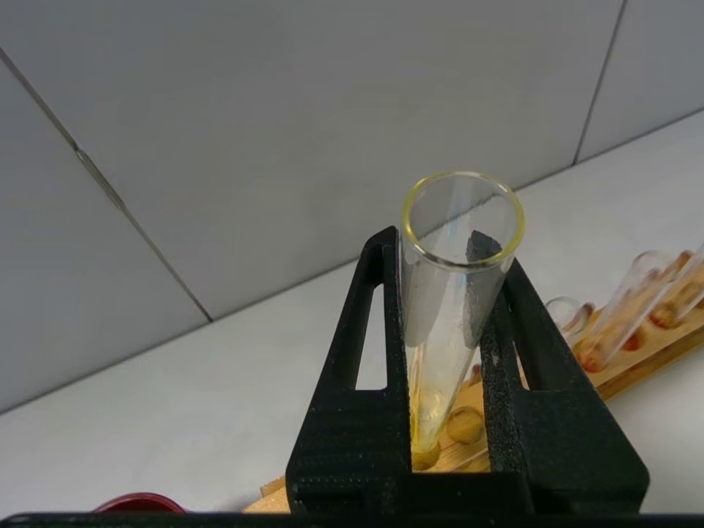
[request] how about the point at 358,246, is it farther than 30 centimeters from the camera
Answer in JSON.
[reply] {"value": true}
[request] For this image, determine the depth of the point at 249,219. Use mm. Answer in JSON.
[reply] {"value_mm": 363}
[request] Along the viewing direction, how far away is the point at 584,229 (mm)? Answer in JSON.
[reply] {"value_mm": 433}
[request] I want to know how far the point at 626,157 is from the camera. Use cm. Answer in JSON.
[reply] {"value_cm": 47.9}
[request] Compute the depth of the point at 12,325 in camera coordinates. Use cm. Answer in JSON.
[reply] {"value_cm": 35.2}
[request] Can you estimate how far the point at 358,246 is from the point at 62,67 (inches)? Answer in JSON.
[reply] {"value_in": 10.2}
